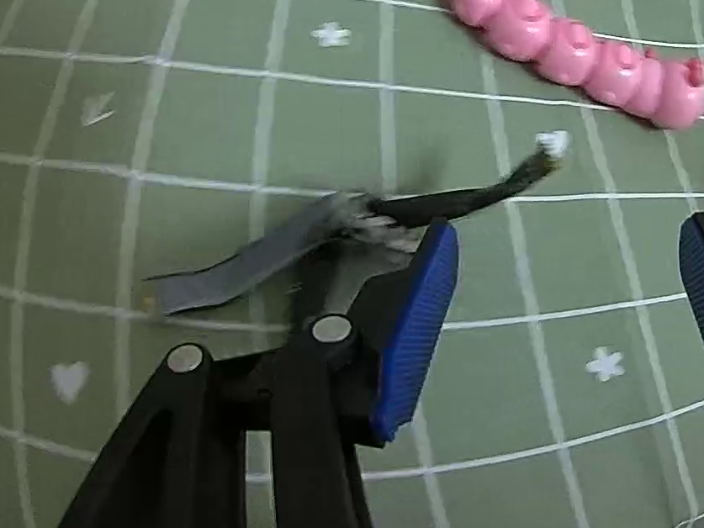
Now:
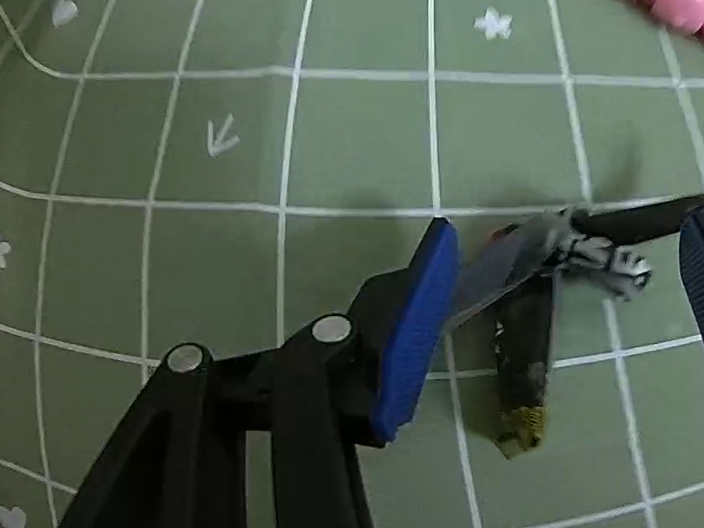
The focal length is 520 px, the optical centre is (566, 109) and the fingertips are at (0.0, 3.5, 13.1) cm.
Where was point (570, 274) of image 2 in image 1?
[352, 246]
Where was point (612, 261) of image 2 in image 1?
[388, 238]
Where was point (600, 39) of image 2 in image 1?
[427, 57]
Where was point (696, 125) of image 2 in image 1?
[501, 135]
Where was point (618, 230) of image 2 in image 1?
[407, 214]
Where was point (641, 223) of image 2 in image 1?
[423, 208]
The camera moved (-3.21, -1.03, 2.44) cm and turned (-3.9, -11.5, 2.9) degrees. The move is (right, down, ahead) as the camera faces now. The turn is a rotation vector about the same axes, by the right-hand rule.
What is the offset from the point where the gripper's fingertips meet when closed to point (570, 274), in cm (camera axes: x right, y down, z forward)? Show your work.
In image 1: (352, 246)
Lens distortion: too large to triangulate
Estimated depth ≈ 15.2 cm
Right of the camera ≈ 0.1 cm
Down from the camera ≈ 5.0 cm
From the fingertips = (right, down, depth) − fingertips = (0.1, 5.0, 15.2) − (0.0, 3.5, 13.1) = (0.1, 1.5, 2.1) cm
Between the fingers? no
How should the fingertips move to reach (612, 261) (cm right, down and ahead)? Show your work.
In image 1: (388, 238)
Lens distortion: too large to triangulate
Estimated depth ≈ 13.7 cm
Right of the camera ≈ 1.3 cm
Down from the camera ≈ 4.2 cm
From the fingertips = (right, down, depth) − fingertips = (1.3, 4.2, 13.7) − (0.0, 3.5, 13.1) = (1.3, 0.7, 0.6) cm
Between the fingers? yes
